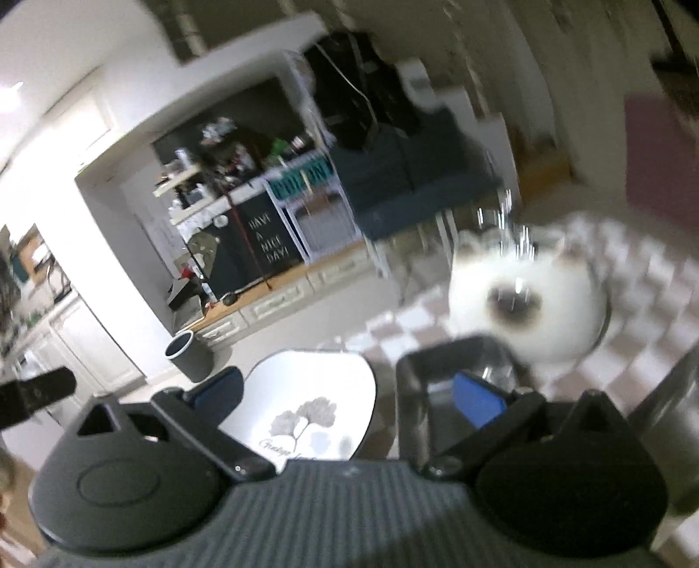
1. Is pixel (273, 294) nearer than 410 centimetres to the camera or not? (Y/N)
Y
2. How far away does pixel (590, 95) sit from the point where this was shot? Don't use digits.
One hundred forty-seven centimetres
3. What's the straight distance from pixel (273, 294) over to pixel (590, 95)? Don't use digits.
Two hundred sixty-two centimetres
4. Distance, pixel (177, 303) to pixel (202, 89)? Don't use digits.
One hundred forty centimetres
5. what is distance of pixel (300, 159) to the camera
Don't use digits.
One hundred sixty-five centimetres
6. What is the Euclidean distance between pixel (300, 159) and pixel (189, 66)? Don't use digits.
Eighty-four centimetres
